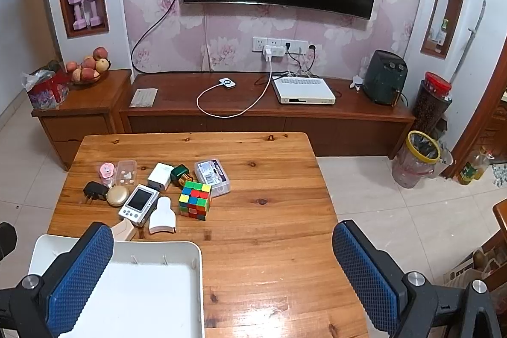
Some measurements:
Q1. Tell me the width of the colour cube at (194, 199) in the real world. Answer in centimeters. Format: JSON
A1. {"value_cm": 6}

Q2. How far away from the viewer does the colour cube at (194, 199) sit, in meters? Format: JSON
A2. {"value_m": 0.50}

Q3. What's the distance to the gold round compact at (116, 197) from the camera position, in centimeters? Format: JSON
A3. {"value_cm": 53}

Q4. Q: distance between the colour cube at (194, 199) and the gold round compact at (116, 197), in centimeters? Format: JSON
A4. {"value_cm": 18}

